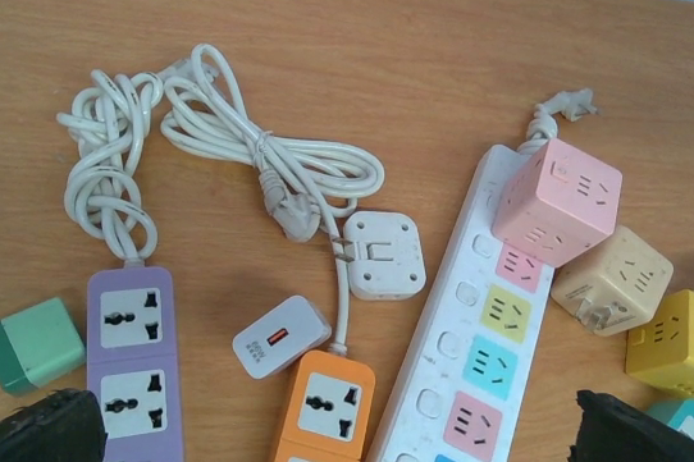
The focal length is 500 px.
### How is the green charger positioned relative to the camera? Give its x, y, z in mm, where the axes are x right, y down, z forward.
-166, 58, 278

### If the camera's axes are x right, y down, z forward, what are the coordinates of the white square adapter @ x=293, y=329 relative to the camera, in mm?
-21, 49, 285

